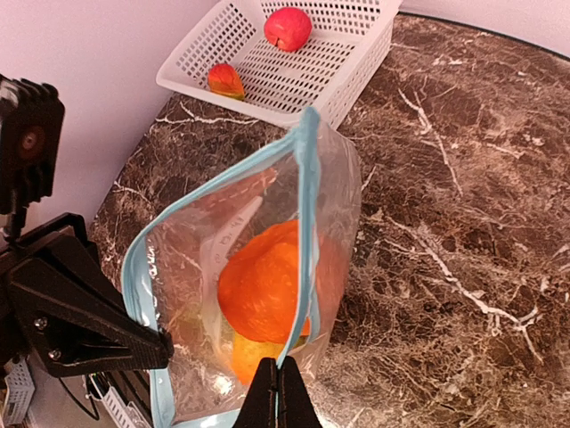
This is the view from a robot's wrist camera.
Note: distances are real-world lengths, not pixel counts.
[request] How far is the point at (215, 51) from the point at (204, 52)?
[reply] ~2.4 cm.
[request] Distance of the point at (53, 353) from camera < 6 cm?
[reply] No.
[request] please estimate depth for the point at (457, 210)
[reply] ~28.4 cm.
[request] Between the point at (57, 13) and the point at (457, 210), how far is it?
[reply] ~71.1 cm.
